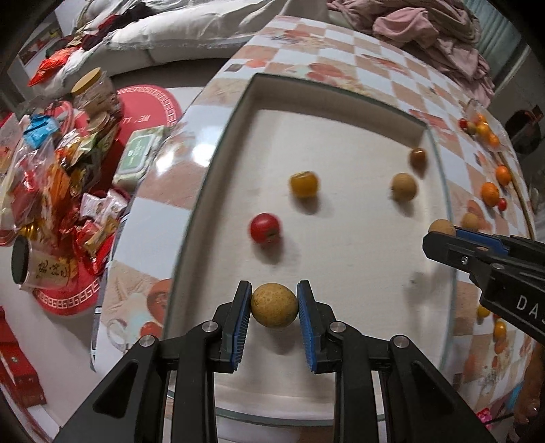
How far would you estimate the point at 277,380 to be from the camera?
12.6cm

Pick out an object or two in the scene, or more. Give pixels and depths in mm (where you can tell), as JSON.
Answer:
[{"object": "jar", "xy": [94, 92]}, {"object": "round tan fruit", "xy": [274, 306], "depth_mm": 103}, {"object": "small brown fruit", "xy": [417, 156], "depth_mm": 177}, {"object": "red mat", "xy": [150, 106], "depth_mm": 452}, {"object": "red tomato", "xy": [266, 227], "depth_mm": 136}, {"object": "yellow tomato", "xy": [304, 184], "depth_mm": 150}]

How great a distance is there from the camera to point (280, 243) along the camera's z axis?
0.509ft

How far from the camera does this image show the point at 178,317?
0.124 m

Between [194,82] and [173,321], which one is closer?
[173,321]

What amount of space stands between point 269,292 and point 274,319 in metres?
0.015

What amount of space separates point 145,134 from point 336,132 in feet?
1.259

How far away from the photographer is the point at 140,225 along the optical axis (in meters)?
0.158

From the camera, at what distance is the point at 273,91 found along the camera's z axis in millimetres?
193

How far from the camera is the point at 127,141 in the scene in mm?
344

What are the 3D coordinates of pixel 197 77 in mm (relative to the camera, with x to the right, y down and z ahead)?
(-472, -952, 963)

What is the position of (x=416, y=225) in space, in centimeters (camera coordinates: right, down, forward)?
(13.6, -0.7, 16.9)

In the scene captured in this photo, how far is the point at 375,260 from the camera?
156mm

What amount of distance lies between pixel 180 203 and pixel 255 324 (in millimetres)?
115

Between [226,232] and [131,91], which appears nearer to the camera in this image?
[226,232]

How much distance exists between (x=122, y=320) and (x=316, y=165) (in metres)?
0.219

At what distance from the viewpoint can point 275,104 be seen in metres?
0.202

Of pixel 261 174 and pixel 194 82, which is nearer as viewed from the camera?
pixel 261 174
